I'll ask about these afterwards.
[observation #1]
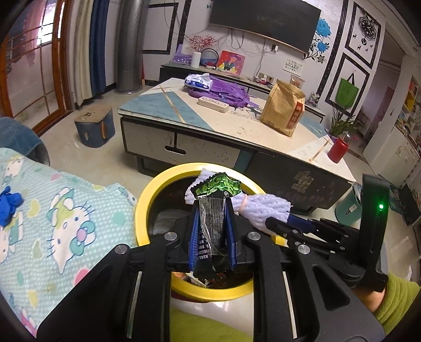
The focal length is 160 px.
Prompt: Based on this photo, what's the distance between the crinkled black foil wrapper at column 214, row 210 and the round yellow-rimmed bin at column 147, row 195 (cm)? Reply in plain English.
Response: About 18.6 cm.

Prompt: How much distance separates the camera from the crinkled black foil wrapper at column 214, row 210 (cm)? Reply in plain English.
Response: 10.2 cm or so.

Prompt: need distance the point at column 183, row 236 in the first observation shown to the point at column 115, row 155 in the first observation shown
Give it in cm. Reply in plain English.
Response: ~115.0 cm

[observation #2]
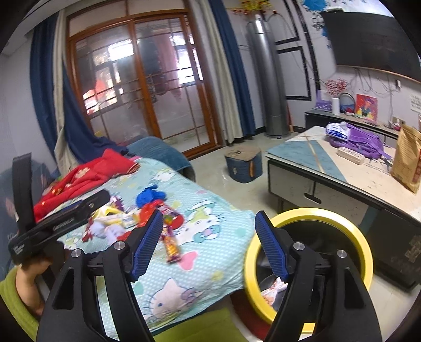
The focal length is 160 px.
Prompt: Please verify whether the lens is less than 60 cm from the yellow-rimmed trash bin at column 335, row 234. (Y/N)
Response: Y

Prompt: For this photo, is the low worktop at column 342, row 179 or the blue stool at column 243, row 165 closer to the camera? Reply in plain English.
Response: The closer one is the low worktop.

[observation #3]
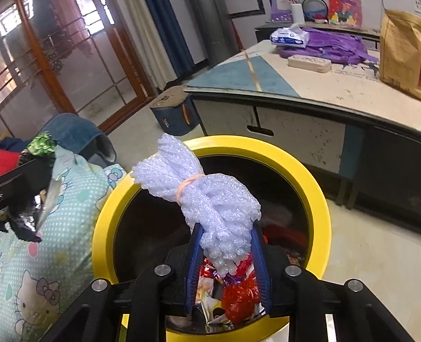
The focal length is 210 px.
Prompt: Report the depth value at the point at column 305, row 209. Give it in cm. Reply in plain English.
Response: Roughly 20.7 cm from the viewpoint.

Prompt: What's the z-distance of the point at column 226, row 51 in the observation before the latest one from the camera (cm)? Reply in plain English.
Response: Maybe 163.4 cm.

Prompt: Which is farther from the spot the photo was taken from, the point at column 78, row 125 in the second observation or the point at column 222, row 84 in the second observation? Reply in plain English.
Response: The point at column 222, row 84 in the second observation sits farther back.

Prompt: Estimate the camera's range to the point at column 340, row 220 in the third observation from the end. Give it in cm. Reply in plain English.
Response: It's roughly 90.1 cm from the lens.

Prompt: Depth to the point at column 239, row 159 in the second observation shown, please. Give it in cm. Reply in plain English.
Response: Its depth is about 129.0 cm.

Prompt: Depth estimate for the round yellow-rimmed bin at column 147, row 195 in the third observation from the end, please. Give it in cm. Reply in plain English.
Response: The camera is 25.4 cm from the round yellow-rimmed bin at column 147, row 195 in the third observation from the end.

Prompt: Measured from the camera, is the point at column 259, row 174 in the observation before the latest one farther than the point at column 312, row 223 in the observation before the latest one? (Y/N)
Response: Y

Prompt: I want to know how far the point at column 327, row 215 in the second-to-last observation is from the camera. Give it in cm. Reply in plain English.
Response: That's 28.1 cm.

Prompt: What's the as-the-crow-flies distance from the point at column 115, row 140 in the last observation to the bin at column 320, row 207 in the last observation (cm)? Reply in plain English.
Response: Around 183.8 cm, point to point.

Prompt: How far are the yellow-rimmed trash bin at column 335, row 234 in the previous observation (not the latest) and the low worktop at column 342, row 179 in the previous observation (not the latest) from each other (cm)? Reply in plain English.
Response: That's roughly 35.0 cm.

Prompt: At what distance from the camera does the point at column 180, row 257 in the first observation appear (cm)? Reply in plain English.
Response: It's 6.5 cm away.

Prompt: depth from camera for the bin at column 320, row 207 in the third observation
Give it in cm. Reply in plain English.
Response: About 18.6 cm.

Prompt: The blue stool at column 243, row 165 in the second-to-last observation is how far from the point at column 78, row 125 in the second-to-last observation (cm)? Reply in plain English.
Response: approx 165.8 cm

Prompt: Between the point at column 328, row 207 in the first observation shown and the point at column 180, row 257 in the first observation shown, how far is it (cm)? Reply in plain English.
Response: The distance is about 106.0 cm.

